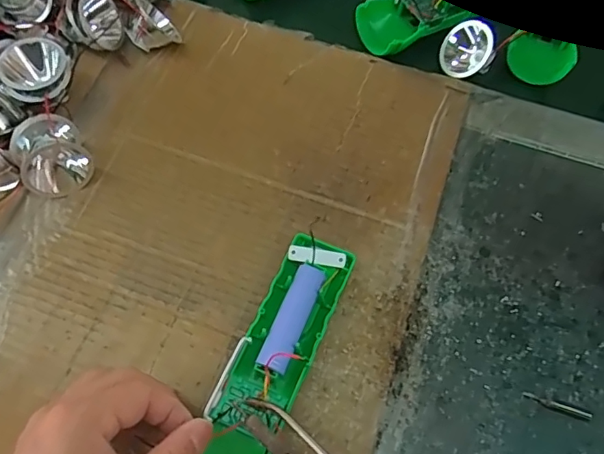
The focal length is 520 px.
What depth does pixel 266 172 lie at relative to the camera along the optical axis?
1.191 feet

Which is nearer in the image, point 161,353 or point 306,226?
point 161,353

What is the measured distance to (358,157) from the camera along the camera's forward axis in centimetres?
36.4

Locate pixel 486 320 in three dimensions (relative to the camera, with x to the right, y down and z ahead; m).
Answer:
(0.118, 0.060, 0.331)

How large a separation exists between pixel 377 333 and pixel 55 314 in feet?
0.66

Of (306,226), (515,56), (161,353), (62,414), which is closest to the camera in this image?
(62,414)

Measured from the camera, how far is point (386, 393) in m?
0.31

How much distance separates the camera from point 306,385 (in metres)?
0.31

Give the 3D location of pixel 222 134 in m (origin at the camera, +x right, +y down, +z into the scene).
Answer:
(-0.057, -0.067, 0.372)

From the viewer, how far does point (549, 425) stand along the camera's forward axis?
1.005 feet

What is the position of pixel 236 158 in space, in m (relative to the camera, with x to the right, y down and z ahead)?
(-0.047, -0.049, 0.367)

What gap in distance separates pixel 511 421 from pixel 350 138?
20.9 centimetres

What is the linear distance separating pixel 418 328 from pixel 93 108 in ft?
0.90

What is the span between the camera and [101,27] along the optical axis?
0.37 metres

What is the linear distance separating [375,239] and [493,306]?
86 millimetres

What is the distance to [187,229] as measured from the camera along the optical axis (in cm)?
34.6

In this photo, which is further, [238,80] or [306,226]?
[238,80]

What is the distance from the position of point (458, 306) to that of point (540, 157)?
12.8 cm

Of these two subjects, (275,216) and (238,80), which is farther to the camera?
(238,80)

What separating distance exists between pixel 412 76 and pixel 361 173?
9.0 cm

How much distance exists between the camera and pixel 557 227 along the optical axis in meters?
0.35

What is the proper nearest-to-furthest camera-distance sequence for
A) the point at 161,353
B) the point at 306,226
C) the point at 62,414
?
the point at 62,414 → the point at 161,353 → the point at 306,226

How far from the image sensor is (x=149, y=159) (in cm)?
36.3
